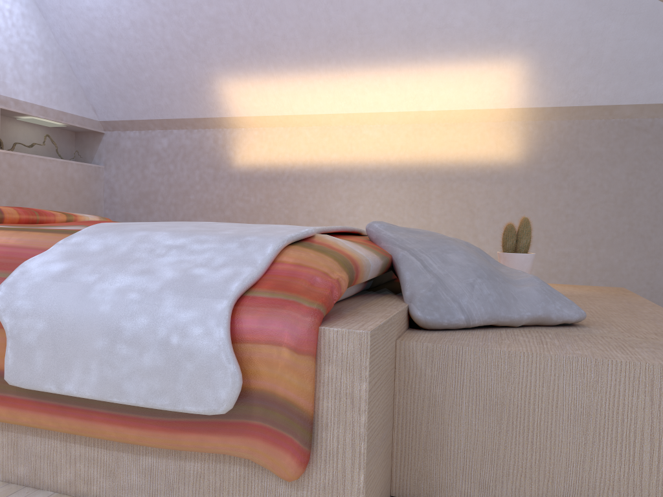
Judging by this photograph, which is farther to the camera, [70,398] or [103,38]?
[103,38]

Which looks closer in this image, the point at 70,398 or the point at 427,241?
the point at 70,398

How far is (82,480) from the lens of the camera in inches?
41.9

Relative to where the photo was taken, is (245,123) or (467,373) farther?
(245,123)

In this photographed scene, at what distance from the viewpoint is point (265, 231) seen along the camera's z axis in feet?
3.74

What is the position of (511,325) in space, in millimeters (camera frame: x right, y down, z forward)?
(401, 172, 1277)

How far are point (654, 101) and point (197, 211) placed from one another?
3.21 meters

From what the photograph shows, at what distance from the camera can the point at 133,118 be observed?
4.54 meters

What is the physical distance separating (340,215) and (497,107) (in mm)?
1283

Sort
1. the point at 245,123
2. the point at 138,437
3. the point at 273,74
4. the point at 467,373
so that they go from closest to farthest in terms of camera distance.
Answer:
the point at 138,437 → the point at 467,373 → the point at 273,74 → the point at 245,123

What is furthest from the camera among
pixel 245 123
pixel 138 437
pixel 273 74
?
pixel 245 123

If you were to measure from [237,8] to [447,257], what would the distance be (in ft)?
9.56

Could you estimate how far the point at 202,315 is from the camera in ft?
3.03

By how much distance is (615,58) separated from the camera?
3316mm

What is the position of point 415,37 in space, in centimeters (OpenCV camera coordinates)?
(51, -129, 352)

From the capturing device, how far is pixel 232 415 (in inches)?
36.5

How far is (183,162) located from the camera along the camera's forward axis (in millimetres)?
4511

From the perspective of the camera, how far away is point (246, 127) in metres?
4.34

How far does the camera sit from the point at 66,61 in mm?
4291

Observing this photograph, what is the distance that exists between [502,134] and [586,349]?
295 cm

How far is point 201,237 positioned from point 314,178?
10.2ft

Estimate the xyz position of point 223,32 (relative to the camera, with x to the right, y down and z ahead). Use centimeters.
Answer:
(-71, -144, 381)

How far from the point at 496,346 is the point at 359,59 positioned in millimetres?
2995
